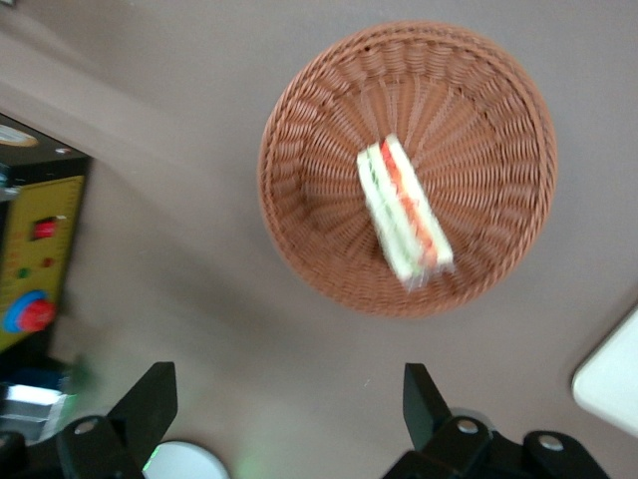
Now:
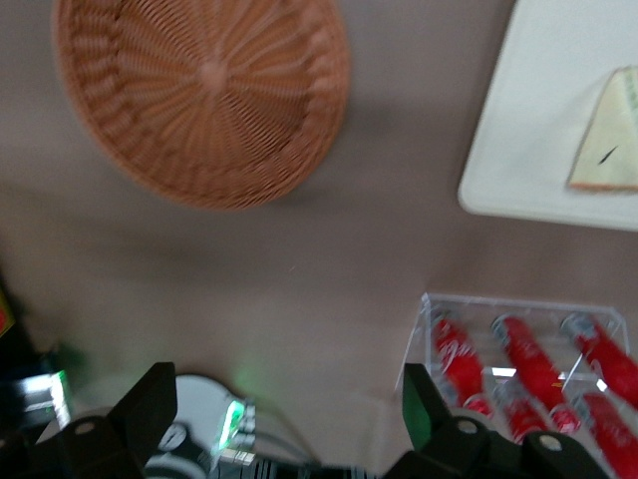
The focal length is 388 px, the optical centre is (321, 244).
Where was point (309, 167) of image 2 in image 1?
[454, 304]
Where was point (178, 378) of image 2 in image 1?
[185, 446]
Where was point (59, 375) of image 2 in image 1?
[68, 396]
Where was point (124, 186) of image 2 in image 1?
[246, 237]
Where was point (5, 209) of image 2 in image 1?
[117, 209]
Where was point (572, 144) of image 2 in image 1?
out of view
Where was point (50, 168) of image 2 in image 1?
[185, 192]
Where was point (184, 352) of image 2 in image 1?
[205, 420]
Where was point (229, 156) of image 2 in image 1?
[370, 256]
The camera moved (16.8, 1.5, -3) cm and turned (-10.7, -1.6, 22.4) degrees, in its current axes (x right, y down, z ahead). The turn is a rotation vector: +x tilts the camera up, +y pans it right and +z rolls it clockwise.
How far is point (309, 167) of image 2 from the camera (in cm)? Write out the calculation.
Match in image 1: (454, 304)
Lens distortion: small
Corrected for the turn = (454, 304) rotated by (10.7, 1.6, -22.4) degrees = (465, 175)
Parallax in x = 465 − 309 = 156 px
Pixels from centre = 465 − 321 = 144 px
Depth = (focal length × move right − pixels from centre × move ahead) ÷ parallax = (388 × 16.8 − 144 × (-3)) ÷ 156 = (6518.4 − (-432)) ÷ 156 = 6950.4 ÷ 156 = 44.6 cm
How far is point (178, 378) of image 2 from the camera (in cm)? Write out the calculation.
Match in image 1: (185, 446)
Lens distortion: small
Corrected for the turn = (185, 446) rotated by (10.7, 1.6, -22.4) degrees = (273, 392)
Parallax in x = 273 − 178 = 95 px
Pixels from centre = 273 − 321 = -48 px
Depth = (focal length × move right − pixels from centre × move ahead) ÷ parallax = (388 × 16.8 − (-48) × (-3)) ÷ 95 = (6518.4 − 144) ÷ 95 = 6374.4 ÷ 95 = 67.1 cm
